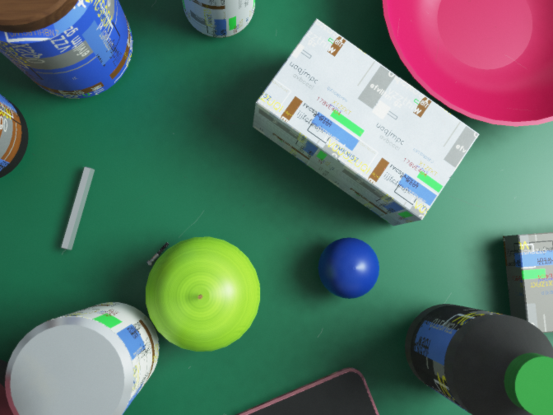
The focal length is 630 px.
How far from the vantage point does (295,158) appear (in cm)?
47.1

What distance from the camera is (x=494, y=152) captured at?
0.481 meters

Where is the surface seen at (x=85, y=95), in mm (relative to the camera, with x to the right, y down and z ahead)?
(-136, -80, 452)

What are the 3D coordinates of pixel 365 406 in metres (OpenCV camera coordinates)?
(0.064, 0.142, 0.451)

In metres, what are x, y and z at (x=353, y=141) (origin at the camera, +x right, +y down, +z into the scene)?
(0.049, -0.042, 0.399)

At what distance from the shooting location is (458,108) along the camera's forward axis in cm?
43.0

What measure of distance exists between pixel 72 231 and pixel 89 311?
99 millimetres

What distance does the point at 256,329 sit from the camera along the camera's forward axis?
459 millimetres

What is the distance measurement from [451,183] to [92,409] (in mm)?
298

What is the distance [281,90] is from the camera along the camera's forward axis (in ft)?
1.307

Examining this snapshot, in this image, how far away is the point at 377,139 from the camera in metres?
0.400

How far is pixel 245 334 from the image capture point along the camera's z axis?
45.8 cm

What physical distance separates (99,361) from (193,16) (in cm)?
24.5

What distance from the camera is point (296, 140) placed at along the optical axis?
0.420 m

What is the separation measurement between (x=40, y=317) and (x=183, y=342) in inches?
4.69

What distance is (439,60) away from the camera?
47.9 centimetres
